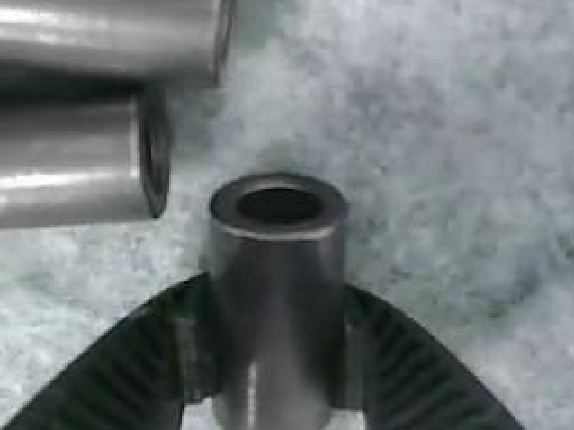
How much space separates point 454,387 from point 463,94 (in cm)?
3.9

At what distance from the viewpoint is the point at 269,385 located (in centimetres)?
11.0

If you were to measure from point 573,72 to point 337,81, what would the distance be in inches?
1.24

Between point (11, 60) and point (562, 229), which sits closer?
point (11, 60)

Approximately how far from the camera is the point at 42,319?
0.411 ft

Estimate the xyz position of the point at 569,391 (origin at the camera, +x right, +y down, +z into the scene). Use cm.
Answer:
(4.4, 2.7, 12.6)

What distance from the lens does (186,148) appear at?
0.113 m

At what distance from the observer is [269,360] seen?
10.8 centimetres

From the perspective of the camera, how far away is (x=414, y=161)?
0.112m

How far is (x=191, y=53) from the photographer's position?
9.2 cm

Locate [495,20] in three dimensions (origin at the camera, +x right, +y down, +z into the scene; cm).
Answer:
(2.7, -2.5, 10.4)

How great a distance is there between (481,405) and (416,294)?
0.027 metres

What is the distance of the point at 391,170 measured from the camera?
0.371ft

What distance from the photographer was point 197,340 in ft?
0.361

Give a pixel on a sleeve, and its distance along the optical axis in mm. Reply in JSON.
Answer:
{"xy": [274, 274], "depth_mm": 101}

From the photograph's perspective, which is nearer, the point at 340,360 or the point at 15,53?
the point at 15,53
